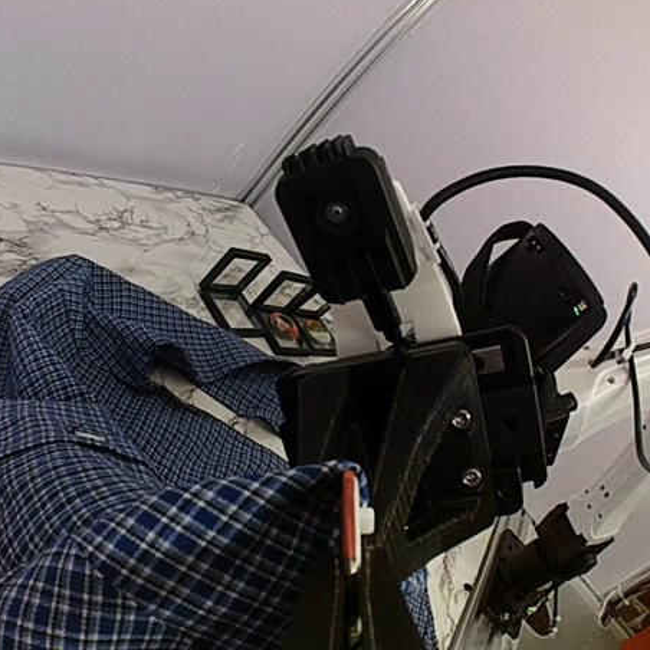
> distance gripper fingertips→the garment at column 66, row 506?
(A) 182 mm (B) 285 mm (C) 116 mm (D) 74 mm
C
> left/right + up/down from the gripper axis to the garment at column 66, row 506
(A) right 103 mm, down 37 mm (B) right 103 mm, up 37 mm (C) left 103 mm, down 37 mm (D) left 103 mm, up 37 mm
C
